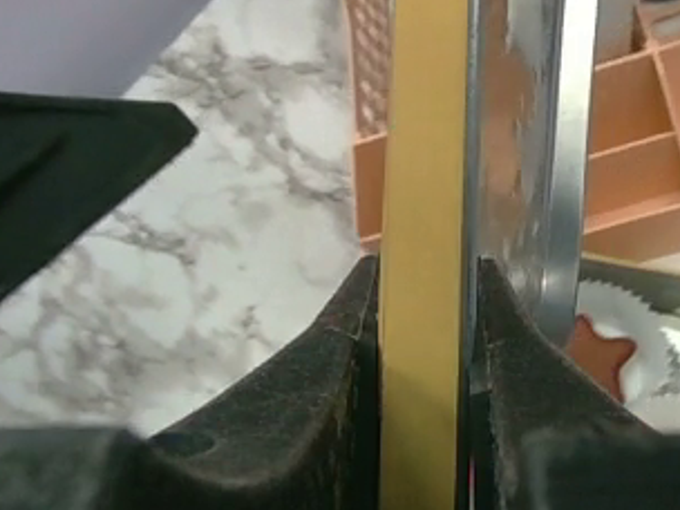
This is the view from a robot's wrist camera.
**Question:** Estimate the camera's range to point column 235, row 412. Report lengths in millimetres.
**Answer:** 87 mm

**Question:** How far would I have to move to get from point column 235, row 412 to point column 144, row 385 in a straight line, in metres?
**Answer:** 0.486 m

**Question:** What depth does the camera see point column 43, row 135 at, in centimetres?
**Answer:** 25.1 cm

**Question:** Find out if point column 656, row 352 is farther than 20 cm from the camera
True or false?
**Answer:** true

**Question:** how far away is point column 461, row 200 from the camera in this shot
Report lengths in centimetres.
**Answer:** 10.1 cm

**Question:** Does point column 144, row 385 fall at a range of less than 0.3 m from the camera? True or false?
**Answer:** false

